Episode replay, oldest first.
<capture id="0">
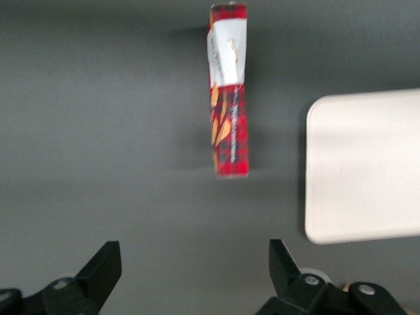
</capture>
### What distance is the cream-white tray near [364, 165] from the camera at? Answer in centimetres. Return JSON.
{"result_cm": 44.7}

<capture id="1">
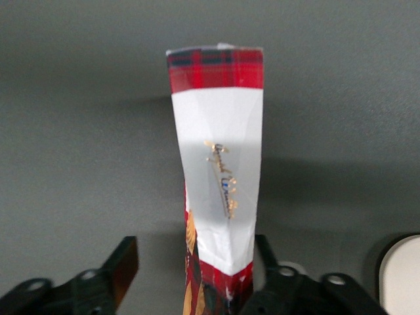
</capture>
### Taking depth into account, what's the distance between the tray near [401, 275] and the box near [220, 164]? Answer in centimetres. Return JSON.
{"result_cm": 21.0}

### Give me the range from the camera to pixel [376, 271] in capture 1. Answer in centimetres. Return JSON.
{"result_cm": 21.1}

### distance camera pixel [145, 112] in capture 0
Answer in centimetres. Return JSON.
{"result_cm": 41.3}

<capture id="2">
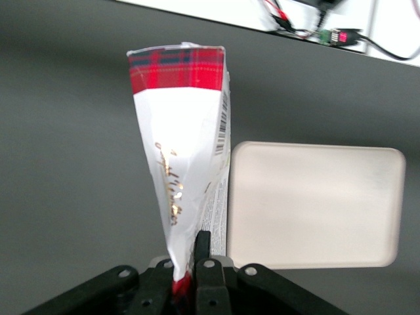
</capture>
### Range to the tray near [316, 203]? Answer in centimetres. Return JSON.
{"result_cm": 54.1}

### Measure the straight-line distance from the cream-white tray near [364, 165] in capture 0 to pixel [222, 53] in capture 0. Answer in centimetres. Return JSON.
{"result_cm": 32.6}

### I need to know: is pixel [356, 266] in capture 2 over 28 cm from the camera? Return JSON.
{"result": true}

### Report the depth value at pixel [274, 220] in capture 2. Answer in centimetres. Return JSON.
{"result_cm": 53.3}

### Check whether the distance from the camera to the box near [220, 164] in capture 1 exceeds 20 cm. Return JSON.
{"result": false}

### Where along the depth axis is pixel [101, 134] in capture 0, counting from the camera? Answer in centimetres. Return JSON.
{"result_cm": 41.7}

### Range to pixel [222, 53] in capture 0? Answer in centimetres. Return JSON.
{"result_cm": 29.6}

